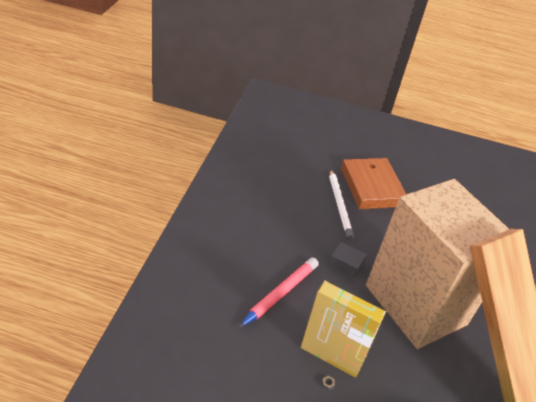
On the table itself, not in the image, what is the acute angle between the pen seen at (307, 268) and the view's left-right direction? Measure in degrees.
49°
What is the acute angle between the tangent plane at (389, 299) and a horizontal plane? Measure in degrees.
90°
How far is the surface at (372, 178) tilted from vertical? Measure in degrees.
90°
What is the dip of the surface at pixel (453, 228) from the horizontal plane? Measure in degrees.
0°
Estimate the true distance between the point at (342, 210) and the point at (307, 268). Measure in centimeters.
10 cm
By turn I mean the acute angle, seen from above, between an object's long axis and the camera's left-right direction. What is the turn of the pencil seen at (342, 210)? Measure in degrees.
83°
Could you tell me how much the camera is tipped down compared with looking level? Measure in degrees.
43°
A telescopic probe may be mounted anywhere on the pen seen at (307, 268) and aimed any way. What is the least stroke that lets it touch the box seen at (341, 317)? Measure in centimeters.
4 cm
